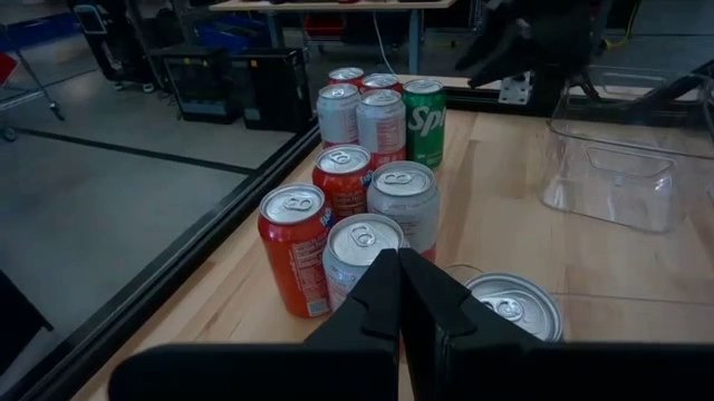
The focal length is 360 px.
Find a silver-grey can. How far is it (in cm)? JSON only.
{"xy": [403, 193], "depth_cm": 30.4}
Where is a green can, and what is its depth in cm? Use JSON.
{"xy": [425, 96], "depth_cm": 47.5}
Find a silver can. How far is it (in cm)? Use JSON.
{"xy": [365, 234], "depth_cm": 26.5}
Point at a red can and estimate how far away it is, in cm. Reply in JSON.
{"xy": [296, 221], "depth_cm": 28.4}
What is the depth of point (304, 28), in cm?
349.4
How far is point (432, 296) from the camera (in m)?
0.073
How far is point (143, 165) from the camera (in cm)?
243.1
